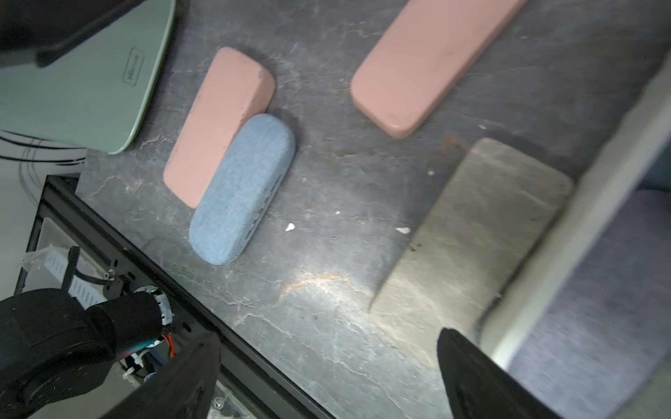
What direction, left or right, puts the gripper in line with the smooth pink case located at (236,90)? left
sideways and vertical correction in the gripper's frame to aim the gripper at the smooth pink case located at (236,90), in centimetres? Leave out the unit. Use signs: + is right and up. (-10, 8)
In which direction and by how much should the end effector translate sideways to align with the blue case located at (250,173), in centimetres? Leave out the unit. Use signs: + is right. -8
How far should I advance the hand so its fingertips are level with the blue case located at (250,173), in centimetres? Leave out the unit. 15
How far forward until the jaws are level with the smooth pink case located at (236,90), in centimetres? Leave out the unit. 21
